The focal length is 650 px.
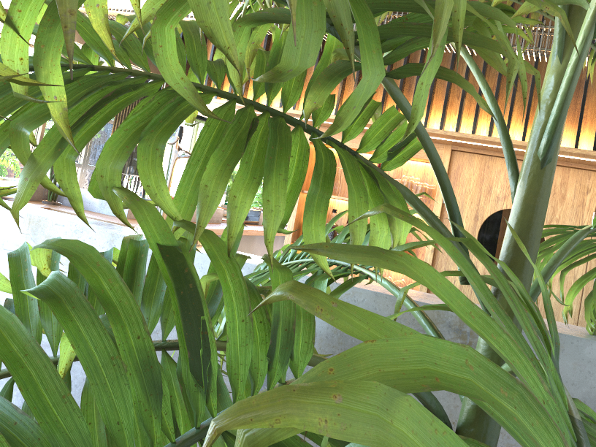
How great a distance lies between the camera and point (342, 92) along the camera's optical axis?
165 inches

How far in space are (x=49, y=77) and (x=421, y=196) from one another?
12.7ft

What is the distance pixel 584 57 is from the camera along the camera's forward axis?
1.11 meters

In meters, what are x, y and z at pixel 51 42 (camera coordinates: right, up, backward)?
(-0.29, 0.21, -0.78)

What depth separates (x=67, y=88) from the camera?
1.02m

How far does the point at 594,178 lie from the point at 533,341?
12.5 ft

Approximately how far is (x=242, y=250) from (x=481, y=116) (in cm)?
416

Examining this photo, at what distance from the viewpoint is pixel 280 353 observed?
93 cm

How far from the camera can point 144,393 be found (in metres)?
0.79

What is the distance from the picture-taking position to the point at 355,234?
95cm

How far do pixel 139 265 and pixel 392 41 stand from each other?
0.68 m

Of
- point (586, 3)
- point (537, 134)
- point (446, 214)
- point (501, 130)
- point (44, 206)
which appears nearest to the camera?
point (586, 3)

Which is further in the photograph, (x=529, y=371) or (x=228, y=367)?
(x=228, y=367)

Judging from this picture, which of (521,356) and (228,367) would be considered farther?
(228,367)

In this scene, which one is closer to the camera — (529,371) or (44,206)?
(529,371)

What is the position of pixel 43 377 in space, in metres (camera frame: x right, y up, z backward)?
(-0.27, -0.17, -0.75)

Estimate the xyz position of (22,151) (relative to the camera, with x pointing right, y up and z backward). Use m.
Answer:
(-0.39, 0.11, -0.97)

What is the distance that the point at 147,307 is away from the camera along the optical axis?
1245 mm

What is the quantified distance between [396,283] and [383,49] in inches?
148

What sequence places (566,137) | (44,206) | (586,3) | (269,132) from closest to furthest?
(269,132), (586,3), (566,137), (44,206)

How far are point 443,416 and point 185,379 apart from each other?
670mm

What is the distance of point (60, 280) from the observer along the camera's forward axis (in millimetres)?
782

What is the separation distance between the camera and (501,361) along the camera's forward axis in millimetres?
1271
